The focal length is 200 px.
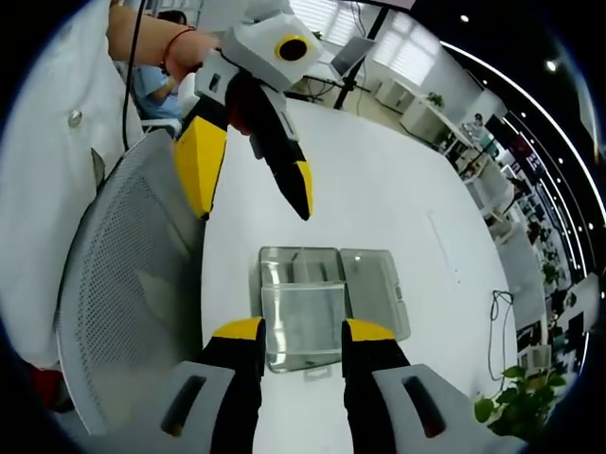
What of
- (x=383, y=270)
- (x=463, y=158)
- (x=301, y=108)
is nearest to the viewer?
(x=383, y=270)

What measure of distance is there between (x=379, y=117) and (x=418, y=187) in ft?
10.819

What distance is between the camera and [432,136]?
3.172 m

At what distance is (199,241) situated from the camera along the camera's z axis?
300 millimetres

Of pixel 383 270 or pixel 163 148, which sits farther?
pixel 383 270

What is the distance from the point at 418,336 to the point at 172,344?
413 millimetres

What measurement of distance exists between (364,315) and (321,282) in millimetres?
84

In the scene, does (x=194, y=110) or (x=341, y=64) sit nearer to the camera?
(x=194, y=110)

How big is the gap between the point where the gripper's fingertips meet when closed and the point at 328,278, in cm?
17.7

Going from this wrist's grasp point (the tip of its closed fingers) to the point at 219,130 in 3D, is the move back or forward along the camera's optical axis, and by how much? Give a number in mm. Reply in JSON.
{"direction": "back", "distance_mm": 37}

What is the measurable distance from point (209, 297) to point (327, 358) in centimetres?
17.7

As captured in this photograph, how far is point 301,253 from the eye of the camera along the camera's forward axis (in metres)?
0.284

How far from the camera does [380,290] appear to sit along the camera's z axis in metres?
0.306

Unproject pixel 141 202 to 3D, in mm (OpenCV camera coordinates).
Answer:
(-194, -34, 180)

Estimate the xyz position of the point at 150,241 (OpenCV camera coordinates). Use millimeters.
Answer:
(-192, 13, 197)

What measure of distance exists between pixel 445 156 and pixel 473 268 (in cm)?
381.3

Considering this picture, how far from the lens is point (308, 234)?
34.8cm

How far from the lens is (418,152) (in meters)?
0.770

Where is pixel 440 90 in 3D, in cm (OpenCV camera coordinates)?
(357.0, -366.9, 328.0)

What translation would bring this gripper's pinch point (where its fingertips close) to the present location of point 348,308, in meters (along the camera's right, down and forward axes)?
(0.061, 0.049, 0.139)

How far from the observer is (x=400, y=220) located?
0.453 meters

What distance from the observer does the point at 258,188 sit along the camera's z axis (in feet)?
1.198

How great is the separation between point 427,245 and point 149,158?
1.925 feet

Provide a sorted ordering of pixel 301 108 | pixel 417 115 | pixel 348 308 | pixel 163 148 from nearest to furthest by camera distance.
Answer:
pixel 163 148 < pixel 348 308 < pixel 301 108 < pixel 417 115

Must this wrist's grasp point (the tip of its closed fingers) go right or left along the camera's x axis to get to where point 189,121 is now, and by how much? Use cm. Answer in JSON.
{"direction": "left", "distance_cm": 6.2}

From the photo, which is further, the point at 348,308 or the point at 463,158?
the point at 463,158

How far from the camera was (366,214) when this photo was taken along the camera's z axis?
1.387 feet
